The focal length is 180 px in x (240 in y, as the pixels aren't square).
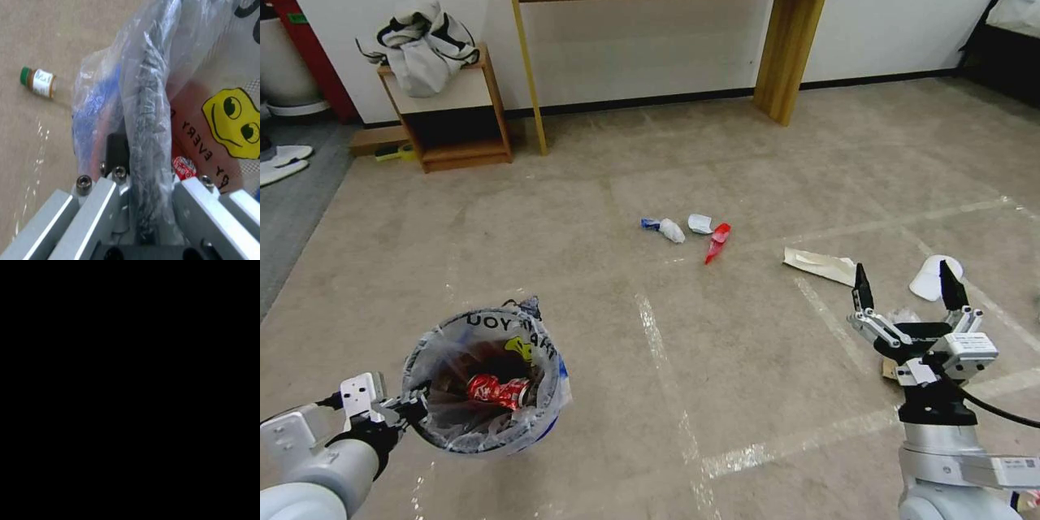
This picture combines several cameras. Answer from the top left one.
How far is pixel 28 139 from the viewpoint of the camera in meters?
0.447

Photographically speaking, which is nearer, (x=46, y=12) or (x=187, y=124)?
(x=187, y=124)

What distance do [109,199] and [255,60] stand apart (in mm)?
160

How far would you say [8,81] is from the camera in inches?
19.13

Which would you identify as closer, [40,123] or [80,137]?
[80,137]

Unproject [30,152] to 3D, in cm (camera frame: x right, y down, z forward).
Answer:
(-25.4, 4.3, 43.7)

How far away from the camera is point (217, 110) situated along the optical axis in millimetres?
211

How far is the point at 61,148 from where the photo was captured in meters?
0.464

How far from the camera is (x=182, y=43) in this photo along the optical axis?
0.447ft

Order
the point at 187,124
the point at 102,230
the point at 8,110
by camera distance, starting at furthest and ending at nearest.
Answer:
the point at 8,110 → the point at 187,124 → the point at 102,230

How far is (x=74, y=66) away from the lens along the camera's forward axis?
0.569 m

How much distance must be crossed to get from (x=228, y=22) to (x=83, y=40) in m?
0.552

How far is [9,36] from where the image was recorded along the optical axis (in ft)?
1.770

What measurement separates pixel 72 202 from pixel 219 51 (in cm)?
16.2

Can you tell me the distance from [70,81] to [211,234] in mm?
538

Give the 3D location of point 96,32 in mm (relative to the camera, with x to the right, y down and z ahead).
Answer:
(-123, -269, 648)

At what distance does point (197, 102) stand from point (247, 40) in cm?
7.3

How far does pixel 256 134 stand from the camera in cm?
19.5

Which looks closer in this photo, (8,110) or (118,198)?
(118,198)

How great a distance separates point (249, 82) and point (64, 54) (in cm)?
53.7

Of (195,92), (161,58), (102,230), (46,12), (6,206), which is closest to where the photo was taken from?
(102,230)

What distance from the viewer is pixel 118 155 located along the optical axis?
11.7cm

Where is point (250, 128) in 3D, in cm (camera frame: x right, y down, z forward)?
(12.6, -0.1, 19.7)
